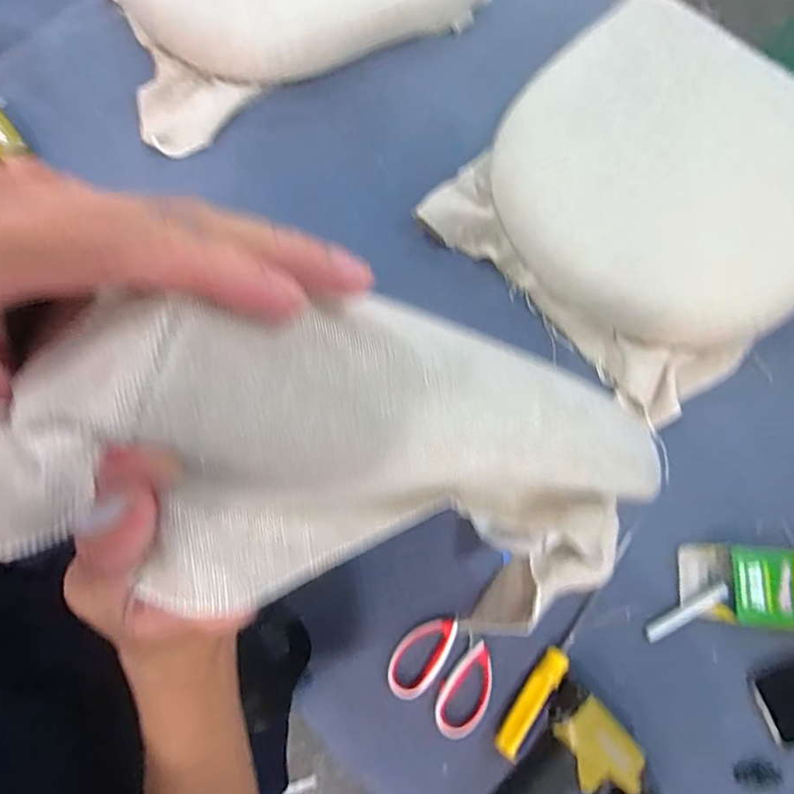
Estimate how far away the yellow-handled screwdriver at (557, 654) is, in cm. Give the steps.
Edge pixels: (634, 527), (499, 754)
Physical span across the view: about 28.6 cm
Span in pixels = sqrt((634 - 499)^2 + (754 - 527)^2) = 264 px
Focal length: about 540 px
Depth = focal length * physical span / span in pixels = 540 * 28.6 / 264 = 58.5 cm
